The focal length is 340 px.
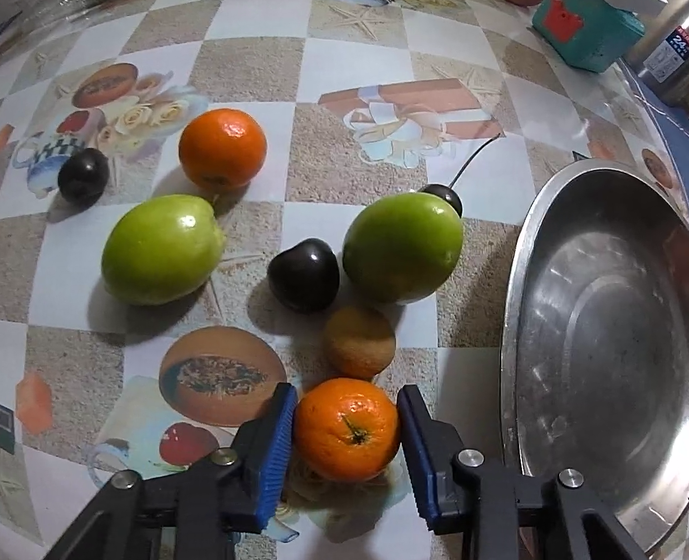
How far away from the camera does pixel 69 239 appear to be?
0.428ft

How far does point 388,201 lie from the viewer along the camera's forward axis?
0.331ft

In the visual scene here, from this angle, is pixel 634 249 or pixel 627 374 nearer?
pixel 627 374

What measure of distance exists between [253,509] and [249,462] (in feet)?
0.047

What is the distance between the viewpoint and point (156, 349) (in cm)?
12.4

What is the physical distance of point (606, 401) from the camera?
0.141 m

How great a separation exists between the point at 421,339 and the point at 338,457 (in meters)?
0.062

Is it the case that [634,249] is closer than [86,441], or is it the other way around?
[86,441]

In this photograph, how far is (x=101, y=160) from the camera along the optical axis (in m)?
0.129

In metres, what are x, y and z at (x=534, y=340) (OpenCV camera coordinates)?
(0.090, 0.027, 0.143)

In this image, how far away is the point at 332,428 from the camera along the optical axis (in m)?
0.099

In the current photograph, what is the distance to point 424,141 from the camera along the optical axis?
165mm

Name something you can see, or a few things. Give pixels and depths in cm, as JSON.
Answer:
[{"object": "bench tangerine", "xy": [347, 430], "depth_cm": 9.9}]

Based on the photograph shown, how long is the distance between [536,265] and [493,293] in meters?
0.026

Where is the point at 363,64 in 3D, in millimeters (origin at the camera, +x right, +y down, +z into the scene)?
(12, -130, 176)

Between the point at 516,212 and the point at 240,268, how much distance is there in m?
0.139

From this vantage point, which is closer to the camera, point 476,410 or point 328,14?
point 476,410

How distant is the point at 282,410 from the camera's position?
9.9 centimetres
